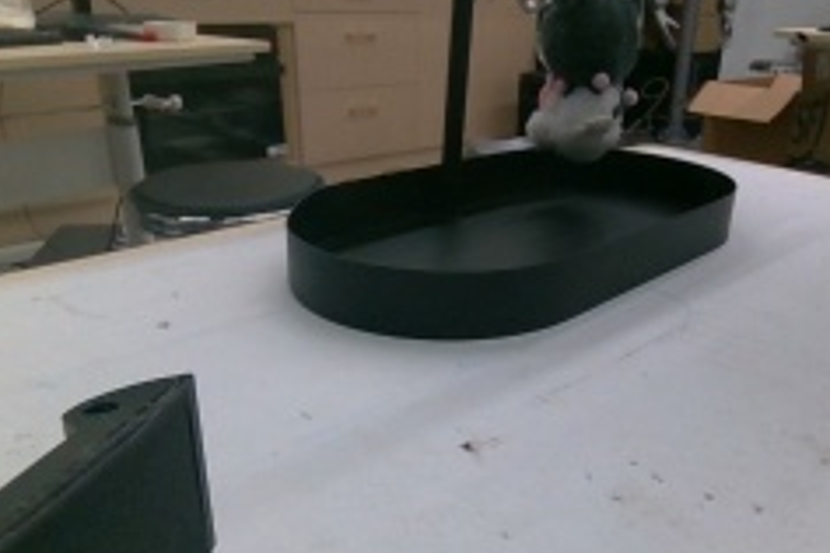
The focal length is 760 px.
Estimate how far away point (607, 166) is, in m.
0.54
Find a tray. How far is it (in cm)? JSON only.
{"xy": [474, 250], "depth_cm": 41.5}
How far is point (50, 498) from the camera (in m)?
0.06
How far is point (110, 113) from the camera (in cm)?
186.3
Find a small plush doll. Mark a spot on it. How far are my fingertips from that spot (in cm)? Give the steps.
Where the fingertips would meet: at (559, 417), depth ≈ 11.4 cm
Small plush doll: at (590, 22), depth ≈ 44.6 cm
Forward = object depth - fingertip depth = 44.6 - 11.4 = 33.2 cm
Right of the fingertips ≈ 4.7 cm
Down from the fingertips ≈ -21.0 cm
Distance = √(forward² + right² + down²) = √(33.2² + 4.7² + (-21.0)²) = 39.6 cm
